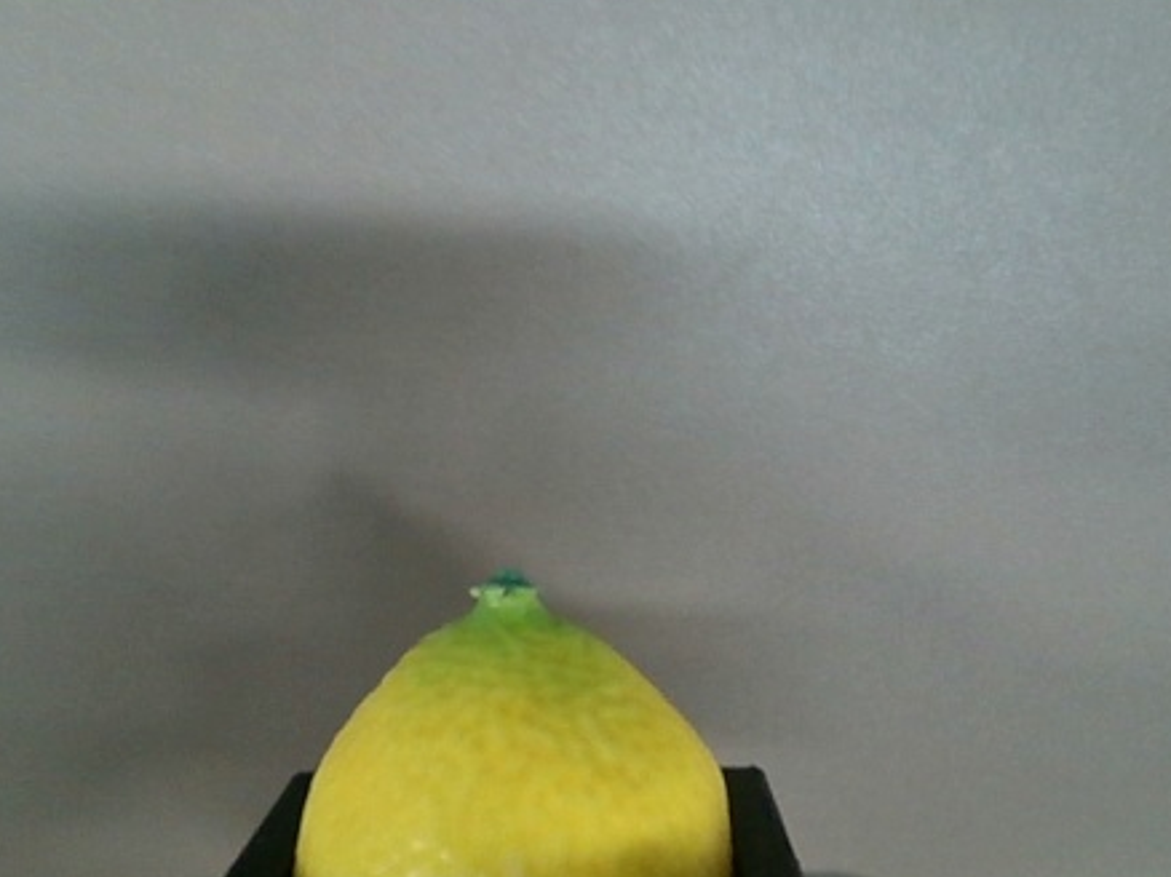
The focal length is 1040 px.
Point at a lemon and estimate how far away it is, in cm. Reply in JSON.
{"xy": [517, 851], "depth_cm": 11.5}
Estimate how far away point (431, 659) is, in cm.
13.9
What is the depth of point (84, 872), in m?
0.225
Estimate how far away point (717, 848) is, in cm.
12.8
